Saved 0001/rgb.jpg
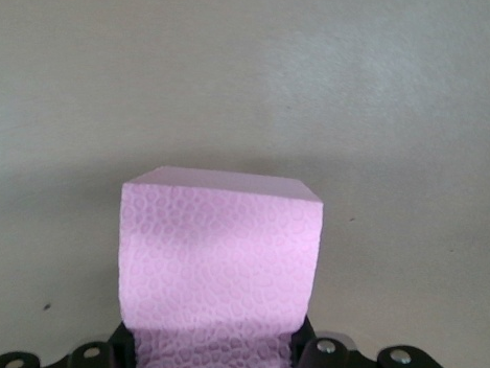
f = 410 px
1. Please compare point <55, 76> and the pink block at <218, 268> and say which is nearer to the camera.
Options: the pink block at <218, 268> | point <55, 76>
the pink block at <218, 268>
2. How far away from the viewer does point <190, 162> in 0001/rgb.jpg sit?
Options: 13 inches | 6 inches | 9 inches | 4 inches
9 inches
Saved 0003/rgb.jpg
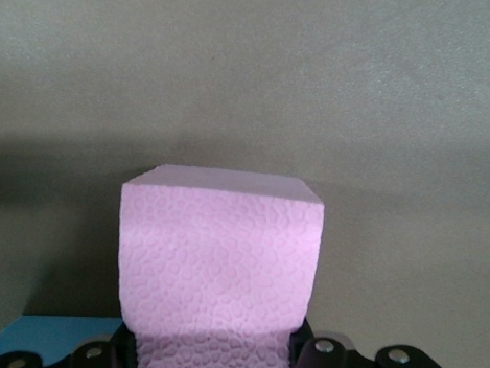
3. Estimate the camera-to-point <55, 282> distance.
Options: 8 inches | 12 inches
8 inches
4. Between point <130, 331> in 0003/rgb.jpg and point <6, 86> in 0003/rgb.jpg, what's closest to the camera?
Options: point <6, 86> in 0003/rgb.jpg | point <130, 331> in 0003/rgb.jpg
point <130, 331> in 0003/rgb.jpg
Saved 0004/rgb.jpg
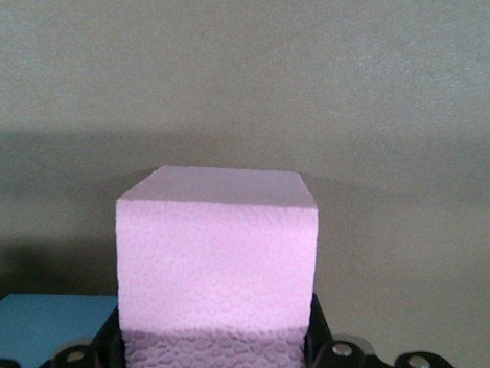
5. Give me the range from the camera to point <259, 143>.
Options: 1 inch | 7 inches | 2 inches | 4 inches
7 inches
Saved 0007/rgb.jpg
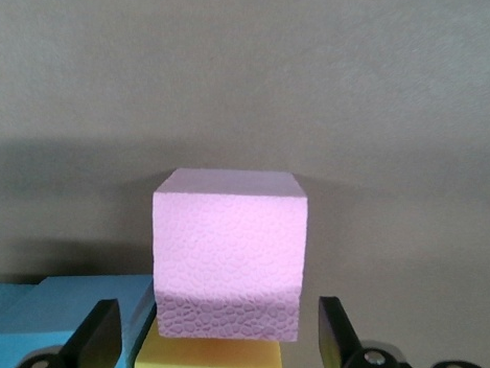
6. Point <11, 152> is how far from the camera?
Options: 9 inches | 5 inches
9 inches
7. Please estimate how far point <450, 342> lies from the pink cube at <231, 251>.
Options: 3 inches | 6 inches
6 inches
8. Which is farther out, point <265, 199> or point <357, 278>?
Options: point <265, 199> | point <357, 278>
point <357, 278>
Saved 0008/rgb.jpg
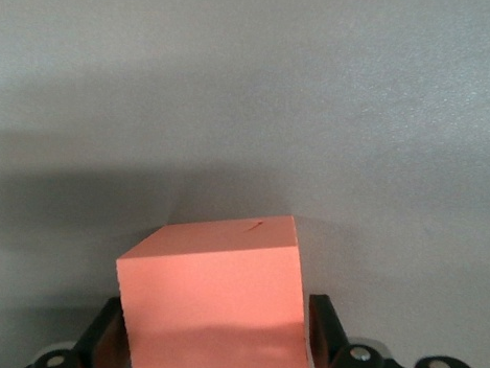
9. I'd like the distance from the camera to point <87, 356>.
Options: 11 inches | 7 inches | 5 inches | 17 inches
5 inches
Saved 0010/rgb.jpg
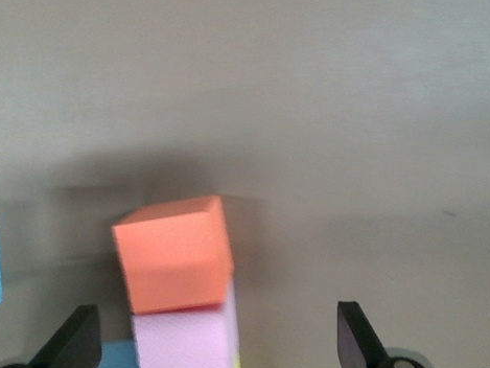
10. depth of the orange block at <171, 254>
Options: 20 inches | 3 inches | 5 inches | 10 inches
10 inches
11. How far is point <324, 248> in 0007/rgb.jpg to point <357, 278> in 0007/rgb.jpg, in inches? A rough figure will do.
1 inch
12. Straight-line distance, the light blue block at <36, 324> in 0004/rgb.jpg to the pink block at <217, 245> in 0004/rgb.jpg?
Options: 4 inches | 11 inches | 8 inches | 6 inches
4 inches
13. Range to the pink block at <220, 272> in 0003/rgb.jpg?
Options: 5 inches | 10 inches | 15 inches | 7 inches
5 inches
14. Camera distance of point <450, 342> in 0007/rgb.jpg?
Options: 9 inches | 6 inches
9 inches
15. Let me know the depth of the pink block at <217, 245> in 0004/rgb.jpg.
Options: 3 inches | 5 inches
5 inches
